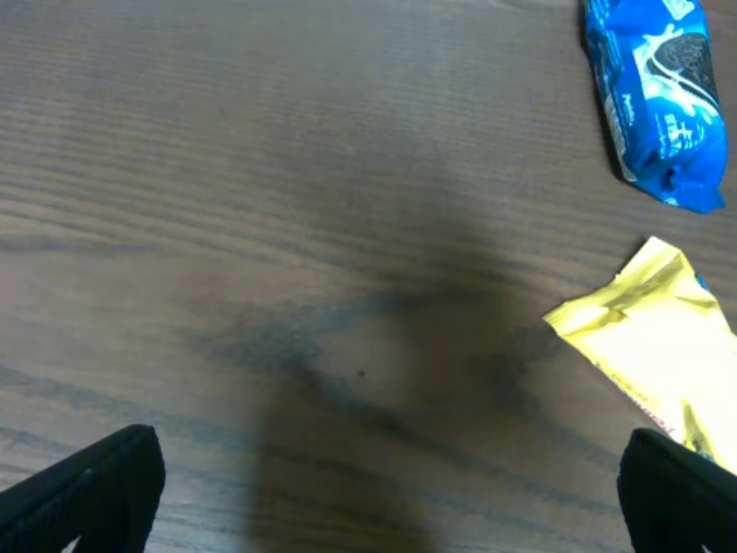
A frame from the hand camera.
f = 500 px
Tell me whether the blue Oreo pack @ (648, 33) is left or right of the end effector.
Right.
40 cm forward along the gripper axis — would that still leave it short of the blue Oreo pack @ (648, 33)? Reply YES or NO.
NO
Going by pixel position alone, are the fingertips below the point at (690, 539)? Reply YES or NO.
NO.
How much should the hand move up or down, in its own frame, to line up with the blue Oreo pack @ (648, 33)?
Up 7.3 cm.
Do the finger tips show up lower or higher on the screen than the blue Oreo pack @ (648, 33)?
Lower.
